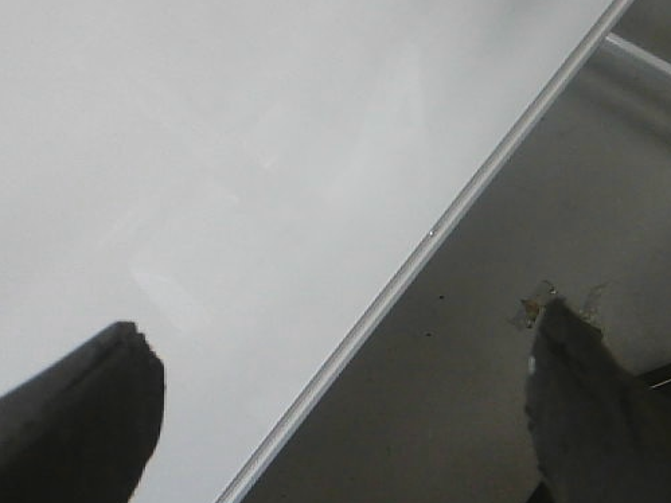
1. Any idea how far the floor near (584, 198) is from the spot at pixel (214, 117)? Give it in m.
~0.948 metres
2. For this image, determine the depth of the spot at pixel (408, 258). Give it in m.
~0.469 metres
3. What is the distance between the camera and the spot at pixel (666, 367)? Give it in m.
~1.020 metres
4. What's the straight distance from the spot at pixel (666, 367) over to the spot at pixel (408, 258)? Give it in m.
~0.735 metres
5. What's the distance to the floor near (584, 198) from the camera position? Give it in m.
~1.144 metres
6. Camera-to-spot at pixel (227, 433) range? Give it in m.
~0.416 metres
